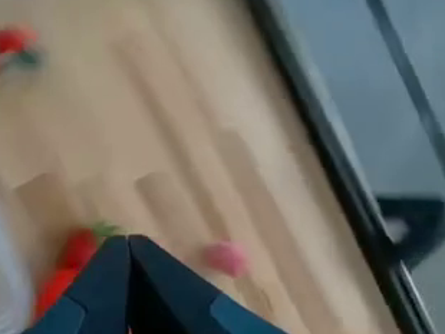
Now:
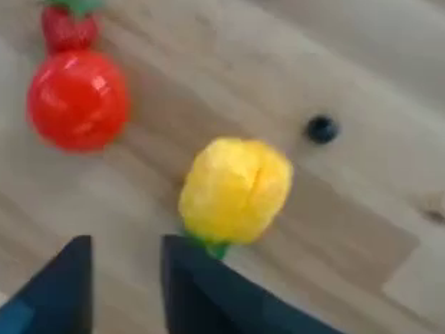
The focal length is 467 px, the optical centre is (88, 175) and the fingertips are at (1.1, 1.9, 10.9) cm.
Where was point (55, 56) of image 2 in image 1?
[60, 270]
